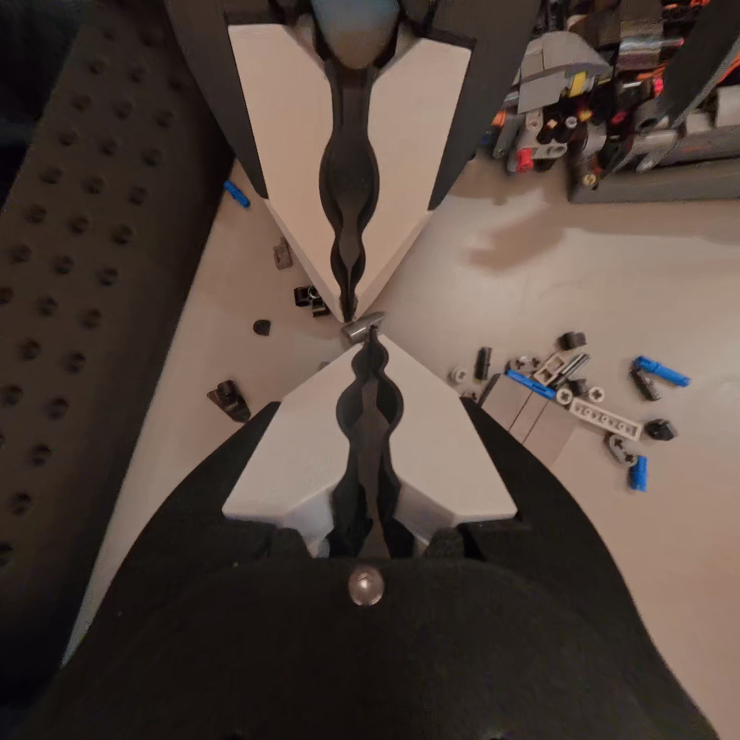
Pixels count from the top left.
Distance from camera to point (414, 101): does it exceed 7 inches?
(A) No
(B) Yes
(A)
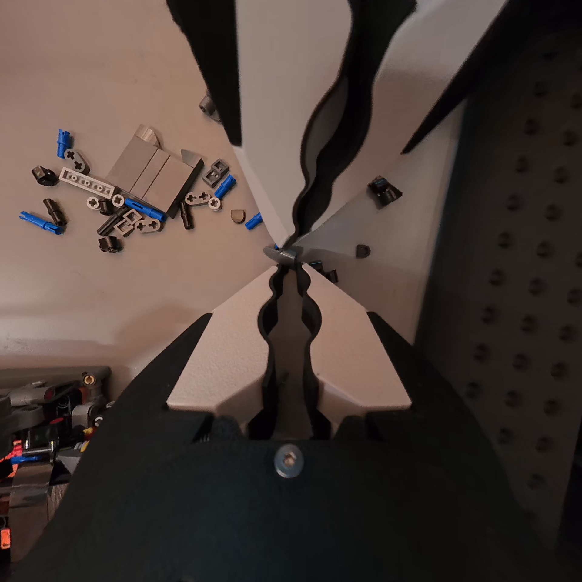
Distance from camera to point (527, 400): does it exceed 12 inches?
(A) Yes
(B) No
(B)
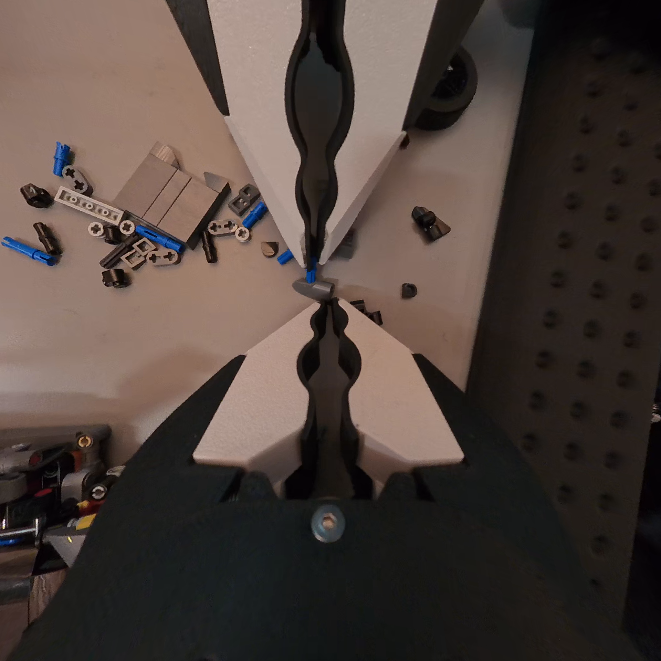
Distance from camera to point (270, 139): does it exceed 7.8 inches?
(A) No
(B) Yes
(A)
